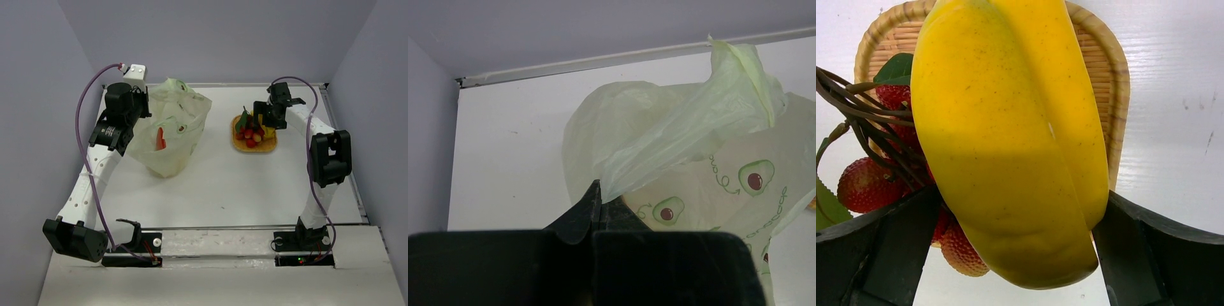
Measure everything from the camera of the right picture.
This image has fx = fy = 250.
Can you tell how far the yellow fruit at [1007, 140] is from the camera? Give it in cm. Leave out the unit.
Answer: 8.2
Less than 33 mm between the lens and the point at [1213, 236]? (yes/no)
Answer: No
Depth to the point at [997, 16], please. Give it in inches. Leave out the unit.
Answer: 3.1
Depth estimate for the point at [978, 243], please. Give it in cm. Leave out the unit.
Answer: 10.2
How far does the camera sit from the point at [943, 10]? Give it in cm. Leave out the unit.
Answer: 8.3
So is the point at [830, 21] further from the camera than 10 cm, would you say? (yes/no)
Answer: Yes
